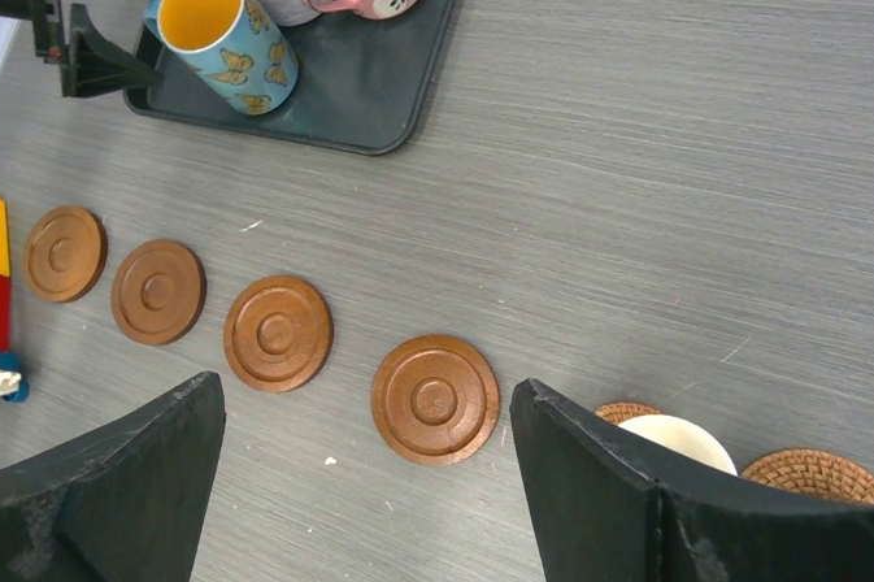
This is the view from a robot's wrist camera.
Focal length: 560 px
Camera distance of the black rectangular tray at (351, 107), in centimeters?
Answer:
approx. 54.6cm
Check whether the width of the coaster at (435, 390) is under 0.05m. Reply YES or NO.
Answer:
NO
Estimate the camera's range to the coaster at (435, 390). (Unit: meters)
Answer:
approx. 0.475m
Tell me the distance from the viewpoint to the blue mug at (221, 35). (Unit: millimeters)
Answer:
approx. 513mm
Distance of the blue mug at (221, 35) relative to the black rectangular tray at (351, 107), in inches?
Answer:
approx. 5.3in
